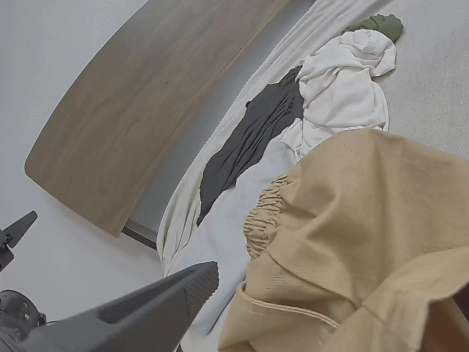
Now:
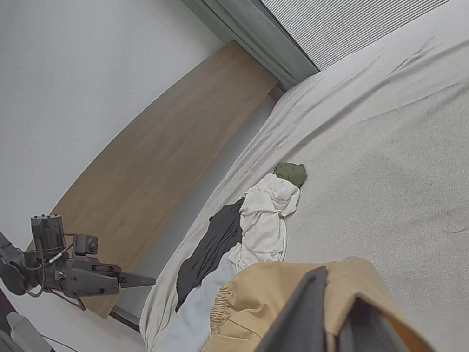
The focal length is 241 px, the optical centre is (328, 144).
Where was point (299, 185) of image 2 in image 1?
[394, 39]
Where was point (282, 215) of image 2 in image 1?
[375, 75]
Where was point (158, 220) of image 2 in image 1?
[181, 114]
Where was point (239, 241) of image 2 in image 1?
[299, 116]
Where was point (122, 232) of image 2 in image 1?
[137, 130]
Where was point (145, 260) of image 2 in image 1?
[165, 163]
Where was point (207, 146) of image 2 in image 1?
[242, 29]
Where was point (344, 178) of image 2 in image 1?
out of view
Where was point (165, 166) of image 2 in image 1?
[190, 50]
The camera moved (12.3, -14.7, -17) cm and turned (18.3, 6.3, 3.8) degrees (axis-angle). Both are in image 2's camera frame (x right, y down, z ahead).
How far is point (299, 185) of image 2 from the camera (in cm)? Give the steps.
Match in image 1: (394, 39)
Lens distortion: too large to triangulate
Depth ~ 57.1 cm
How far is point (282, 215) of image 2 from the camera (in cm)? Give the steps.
Match in image 1: (375, 75)
Lens distortion: small
Without the rotation = (375, 75) rotated by (-18.3, -6.3, -3.8) degrees = (345, 152)
Disparity in x = 345 - 282 = 63 px
Pixels from centre = 345 - 328 = 17 px
Depth = (focal length * move right - pixels from centre * move ahead) / disparity = (241 * 12.3 - 17 * (-17)) / 63 = (2964.3 - (-289)) / 63 = 3253.3 / 63 = 51.6 cm
